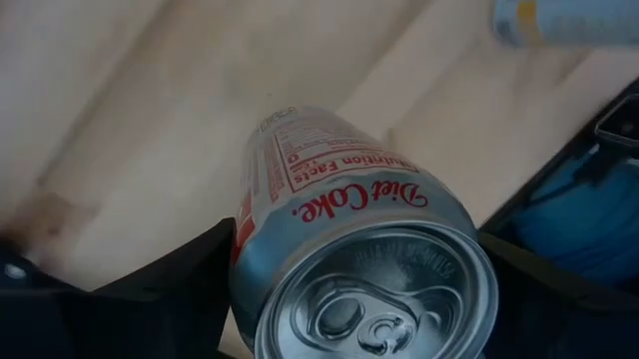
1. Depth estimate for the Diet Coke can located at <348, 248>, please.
Roughly 6.4 centimetres
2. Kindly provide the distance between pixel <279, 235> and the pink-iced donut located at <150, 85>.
No pink-iced donut visible
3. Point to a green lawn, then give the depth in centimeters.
No green lawn in view
